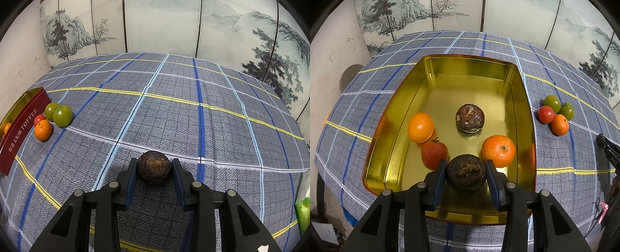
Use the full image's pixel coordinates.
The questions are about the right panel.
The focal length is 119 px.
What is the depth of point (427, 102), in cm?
19.1
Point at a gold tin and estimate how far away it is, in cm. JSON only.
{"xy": [465, 66], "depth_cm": 20.4}
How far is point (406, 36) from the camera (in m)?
0.411
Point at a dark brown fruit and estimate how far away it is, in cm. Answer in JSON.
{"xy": [466, 172], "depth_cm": 9.5}
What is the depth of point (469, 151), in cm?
15.4
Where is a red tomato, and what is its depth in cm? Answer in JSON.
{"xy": [434, 153], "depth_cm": 12.3}
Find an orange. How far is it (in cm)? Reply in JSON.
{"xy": [498, 150], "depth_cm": 12.2}
